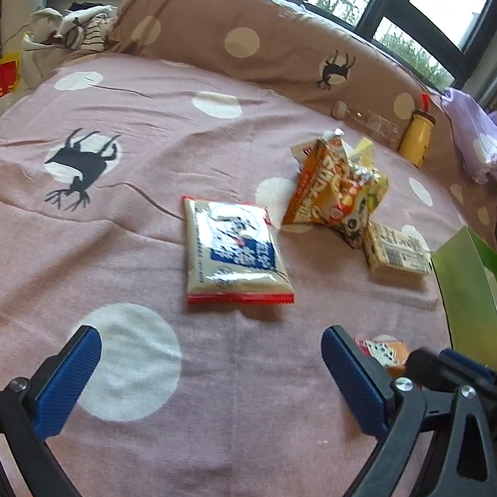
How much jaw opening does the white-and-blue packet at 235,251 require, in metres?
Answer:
0.067 metres
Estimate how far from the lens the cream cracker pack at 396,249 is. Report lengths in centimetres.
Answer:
23.1 centimetres
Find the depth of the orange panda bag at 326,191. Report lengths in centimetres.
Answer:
19.9 centimetres
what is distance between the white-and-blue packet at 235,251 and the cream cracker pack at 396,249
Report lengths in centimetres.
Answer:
18.5 centimetres
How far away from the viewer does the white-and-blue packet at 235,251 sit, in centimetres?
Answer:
18.3 centimetres
